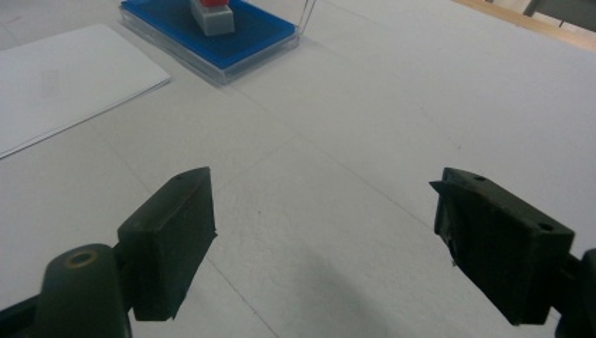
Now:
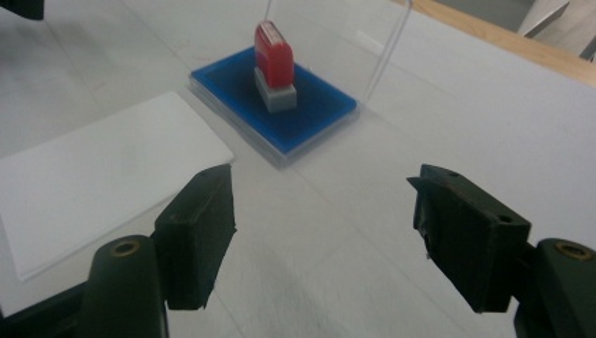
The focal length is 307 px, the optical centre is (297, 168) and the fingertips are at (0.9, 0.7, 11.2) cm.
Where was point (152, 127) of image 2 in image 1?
[79, 54]
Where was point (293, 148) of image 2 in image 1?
[231, 64]
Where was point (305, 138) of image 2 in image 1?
[243, 55]
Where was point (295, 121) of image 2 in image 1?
[233, 42]
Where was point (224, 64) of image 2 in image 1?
out of view
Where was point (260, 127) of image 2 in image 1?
[197, 48]
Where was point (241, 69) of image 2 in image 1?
[176, 3]
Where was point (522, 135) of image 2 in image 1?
[451, 58]
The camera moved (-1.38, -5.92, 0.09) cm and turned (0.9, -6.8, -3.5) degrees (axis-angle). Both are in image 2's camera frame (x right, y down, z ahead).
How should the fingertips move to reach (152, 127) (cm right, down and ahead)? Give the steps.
Match in image 1: (79, 54)
Lens distortion: small
Without the rotation = (79, 54) rotated by (-0.9, 6.8, 3.5) degrees = (137, 56)
Shift in y = 56 - 127 = -71 px
Pixels from centre = 56 - 168 = -112 px
Depth = (focal length × move down - pixels from centre × move ahead) / shift = (307 × (-5.92) - (-112) × 0.09) / (-71) = (-1817.44 - (-10.08)) / (-71) = -1807.36 / (-71) = 25.5 cm
Right of the camera = (x - centre x) × depth / focal length = (152 - 297) × 25.5 / 307 = -12.0 cm
Down from the camera = (y - centre y) × depth / focal length = (127 - 168) × 25.5 / 307 = -3.4 cm
Offset = (right, down, depth) - fingertips = (-12.0, -3.4, 25.5) - (0.9, 0.7, 11.2) = (-12.9, -4.1, 14.3) cm
Between the fingers? no
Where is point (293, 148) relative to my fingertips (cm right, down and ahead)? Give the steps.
Match in image 1: (231, 64)
Lens distortion: small
Without the rotation = (231, 64) rotated by (-0.9, 6.8, 3.5) degrees = (275, 68)
Shift in y = 68 - 148 = -80 px
Pixels from centre = 68 - 168 = -100 px
Depth = (focal length × move down - pixels from centre × move ahead) / shift = (307 × (-5.92) - (-100) × 0.09) / (-80) = (-1817.44 - (-9)) / (-80) = -1808.44 / (-80) = 22.6 cm
Right of the camera = (x - centre x) × depth / focal length = (293 - 297) × 22.6 / 307 = -0.3 cm
Down from the camera = (y - centre y) × depth / focal length = (148 - 168) × 22.6 / 307 = -1.5 cm
Offset = (right, down, depth) - fingertips = (-0.3, -1.5, 22.6) - (0.9, 0.7, 11.2) = (-1.2, -2.2, 11.4) cm
Between the fingers? no
